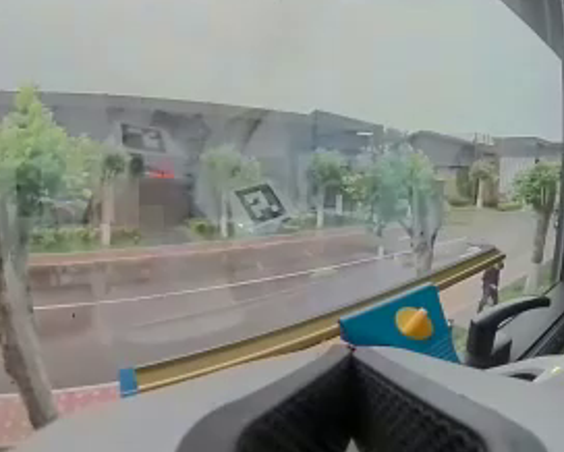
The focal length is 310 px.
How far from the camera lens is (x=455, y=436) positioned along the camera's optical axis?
59mm

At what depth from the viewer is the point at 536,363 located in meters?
0.152

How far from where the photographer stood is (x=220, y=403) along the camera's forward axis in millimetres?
78

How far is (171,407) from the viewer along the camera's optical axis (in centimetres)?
7.7

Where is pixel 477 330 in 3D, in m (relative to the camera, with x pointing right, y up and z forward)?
(0.189, -0.109, 0.266)

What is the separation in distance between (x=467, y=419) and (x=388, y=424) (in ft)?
0.098

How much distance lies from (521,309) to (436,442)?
0.302 m

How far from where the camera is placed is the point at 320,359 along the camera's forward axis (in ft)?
0.323

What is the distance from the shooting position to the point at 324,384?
0.090 meters

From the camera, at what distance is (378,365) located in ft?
0.297

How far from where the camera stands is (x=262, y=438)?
0.071 meters

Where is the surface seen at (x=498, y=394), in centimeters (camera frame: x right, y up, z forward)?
(5.4, -4.6, 6.4)
